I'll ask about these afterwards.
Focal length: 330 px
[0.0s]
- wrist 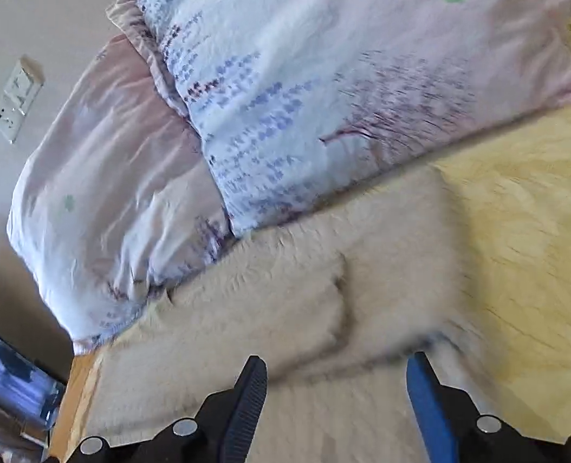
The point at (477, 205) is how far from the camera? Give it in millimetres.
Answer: 209
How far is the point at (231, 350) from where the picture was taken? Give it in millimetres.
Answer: 269
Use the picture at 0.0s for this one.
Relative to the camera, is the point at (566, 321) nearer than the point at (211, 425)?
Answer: No
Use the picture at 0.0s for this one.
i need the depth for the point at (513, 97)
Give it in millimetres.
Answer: 219
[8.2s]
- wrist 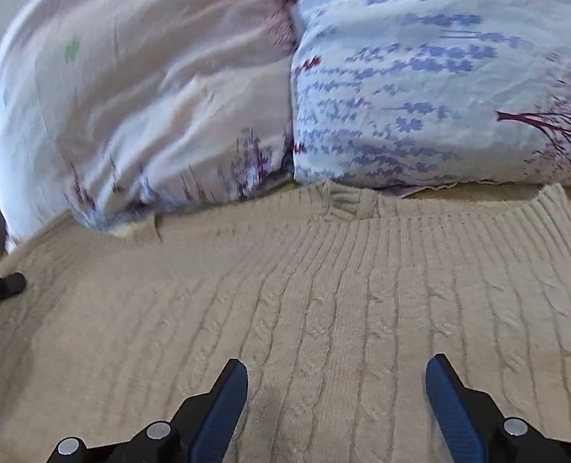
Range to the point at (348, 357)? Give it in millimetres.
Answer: 126
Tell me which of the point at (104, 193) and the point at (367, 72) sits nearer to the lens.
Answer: point at (367, 72)
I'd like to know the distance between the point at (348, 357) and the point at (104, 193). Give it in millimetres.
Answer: 303
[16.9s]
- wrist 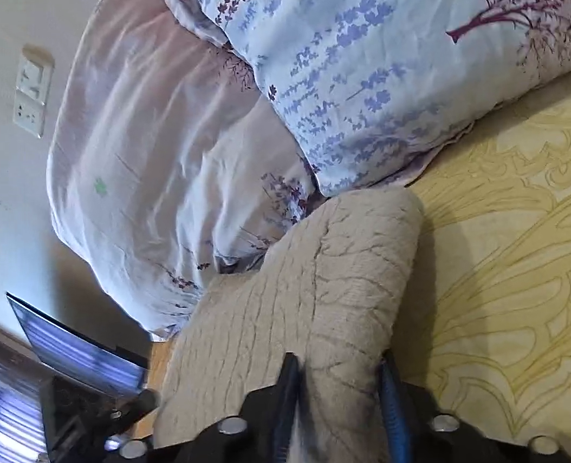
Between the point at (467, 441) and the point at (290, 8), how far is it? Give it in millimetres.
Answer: 229
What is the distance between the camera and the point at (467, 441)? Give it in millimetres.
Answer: 58
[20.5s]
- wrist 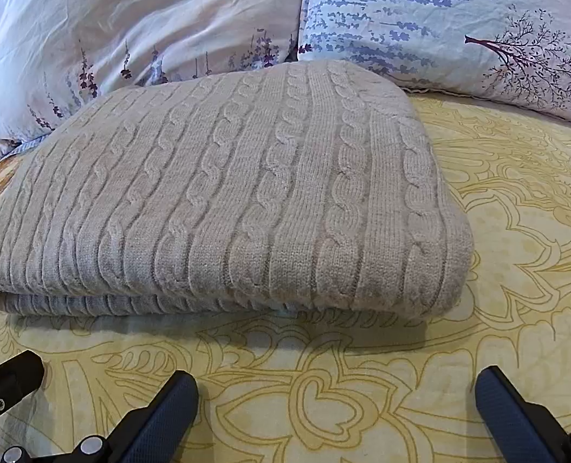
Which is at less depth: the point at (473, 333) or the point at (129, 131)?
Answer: point at (473, 333)
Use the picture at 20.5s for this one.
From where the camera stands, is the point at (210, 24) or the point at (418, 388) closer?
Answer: point at (418, 388)
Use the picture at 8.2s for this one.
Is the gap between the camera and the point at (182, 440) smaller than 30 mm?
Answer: No
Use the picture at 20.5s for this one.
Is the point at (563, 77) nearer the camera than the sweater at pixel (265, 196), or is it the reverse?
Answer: sweater at pixel (265, 196)
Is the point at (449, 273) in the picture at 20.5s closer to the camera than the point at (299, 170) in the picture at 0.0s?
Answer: Yes
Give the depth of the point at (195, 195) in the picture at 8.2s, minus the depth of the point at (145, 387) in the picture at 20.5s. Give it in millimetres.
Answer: 188
